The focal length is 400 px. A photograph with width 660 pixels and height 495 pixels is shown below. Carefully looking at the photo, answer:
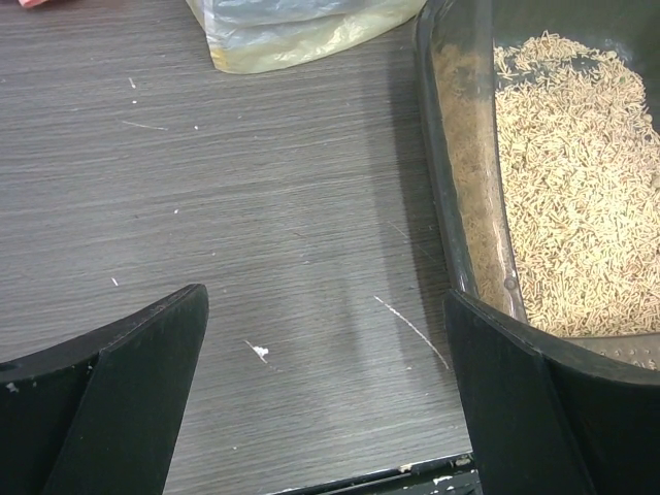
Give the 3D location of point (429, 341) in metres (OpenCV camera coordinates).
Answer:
(0.077, 0.071, 0.311)

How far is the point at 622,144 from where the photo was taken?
34.2 centimetres

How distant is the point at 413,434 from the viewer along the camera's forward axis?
11.67 inches

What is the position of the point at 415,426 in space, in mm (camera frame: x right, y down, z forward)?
(63, 131, 298)

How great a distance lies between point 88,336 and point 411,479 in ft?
0.888

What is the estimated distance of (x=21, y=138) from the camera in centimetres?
31.4

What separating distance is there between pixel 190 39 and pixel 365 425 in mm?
346

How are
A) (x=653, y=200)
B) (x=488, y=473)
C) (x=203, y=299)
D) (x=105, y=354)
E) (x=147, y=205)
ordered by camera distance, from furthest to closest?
1. (x=653, y=200)
2. (x=147, y=205)
3. (x=203, y=299)
4. (x=488, y=473)
5. (x=105, y=354)

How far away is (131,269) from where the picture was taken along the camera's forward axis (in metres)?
0.302

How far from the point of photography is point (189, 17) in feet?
1.143

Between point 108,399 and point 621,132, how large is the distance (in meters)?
0.421

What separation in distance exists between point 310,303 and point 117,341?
22.2cm

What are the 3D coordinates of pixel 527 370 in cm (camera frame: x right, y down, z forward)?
(4.3, 2.6, 8.7)

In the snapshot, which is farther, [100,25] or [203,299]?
[100,25]

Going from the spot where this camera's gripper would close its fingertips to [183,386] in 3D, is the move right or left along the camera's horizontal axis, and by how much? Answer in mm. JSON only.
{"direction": "left", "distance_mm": 44}

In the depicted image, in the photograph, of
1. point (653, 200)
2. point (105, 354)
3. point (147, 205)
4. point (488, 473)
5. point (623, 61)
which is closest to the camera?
point (105, 354)

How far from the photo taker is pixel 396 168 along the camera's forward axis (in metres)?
0.337

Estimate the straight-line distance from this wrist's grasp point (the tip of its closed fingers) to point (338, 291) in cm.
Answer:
16.4

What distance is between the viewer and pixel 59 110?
322mm

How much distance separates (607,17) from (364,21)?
0.225 m

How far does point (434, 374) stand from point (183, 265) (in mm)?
209

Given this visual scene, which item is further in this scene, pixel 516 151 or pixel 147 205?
pixel 516 151

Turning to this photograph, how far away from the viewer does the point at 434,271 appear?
1.055ft

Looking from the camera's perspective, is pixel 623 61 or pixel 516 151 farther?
pixel 623 61

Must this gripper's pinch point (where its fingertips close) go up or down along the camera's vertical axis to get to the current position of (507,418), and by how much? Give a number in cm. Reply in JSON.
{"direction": "down", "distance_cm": 2.4}

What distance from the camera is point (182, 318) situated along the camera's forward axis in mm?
124

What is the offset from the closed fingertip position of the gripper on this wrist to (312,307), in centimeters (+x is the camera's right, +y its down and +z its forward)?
(-1.1, 2.7, 15.9)
